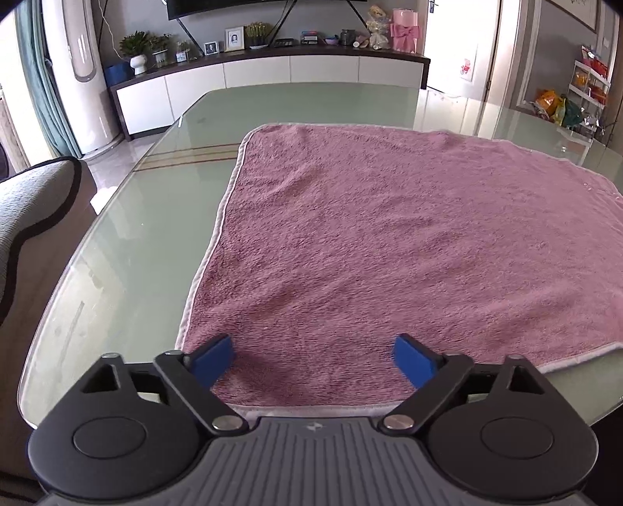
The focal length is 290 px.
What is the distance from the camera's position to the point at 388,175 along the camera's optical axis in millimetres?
275

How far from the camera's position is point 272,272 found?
19.5cm

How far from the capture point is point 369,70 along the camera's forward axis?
1310 mm

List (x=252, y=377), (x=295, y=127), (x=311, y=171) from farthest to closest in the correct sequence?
(x=295, y=127) → (x=311, y=171) → (x=252, y=377)

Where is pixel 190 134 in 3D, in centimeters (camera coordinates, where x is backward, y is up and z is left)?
(-37.7, 19.8, 18.5)

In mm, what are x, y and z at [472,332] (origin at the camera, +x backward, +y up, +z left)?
(-159, -40, -97)

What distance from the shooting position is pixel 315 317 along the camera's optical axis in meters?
0.171

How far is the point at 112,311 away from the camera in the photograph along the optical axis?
180 millimetres

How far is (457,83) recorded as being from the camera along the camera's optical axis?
2.026 m

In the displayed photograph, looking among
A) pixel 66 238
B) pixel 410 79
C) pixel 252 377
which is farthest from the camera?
pixel 410 79

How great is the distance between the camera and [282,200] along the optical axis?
0.814 ft

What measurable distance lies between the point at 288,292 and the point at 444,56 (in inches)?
114.26

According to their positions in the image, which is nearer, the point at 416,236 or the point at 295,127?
the point at 416,236

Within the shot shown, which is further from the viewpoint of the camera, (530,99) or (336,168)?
(530,99)

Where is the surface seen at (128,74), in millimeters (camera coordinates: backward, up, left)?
(-1335, 1292, 1248)

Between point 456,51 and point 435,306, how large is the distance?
2807mm

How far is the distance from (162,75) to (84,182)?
1.153 m

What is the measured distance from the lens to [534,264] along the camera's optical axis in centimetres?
19.9

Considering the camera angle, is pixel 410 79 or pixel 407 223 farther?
pixel 410 79

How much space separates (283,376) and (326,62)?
5.315 feet

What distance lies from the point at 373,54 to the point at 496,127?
3.933ft

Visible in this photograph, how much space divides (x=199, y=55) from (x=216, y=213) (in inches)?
73.64

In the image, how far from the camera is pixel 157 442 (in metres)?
0.046
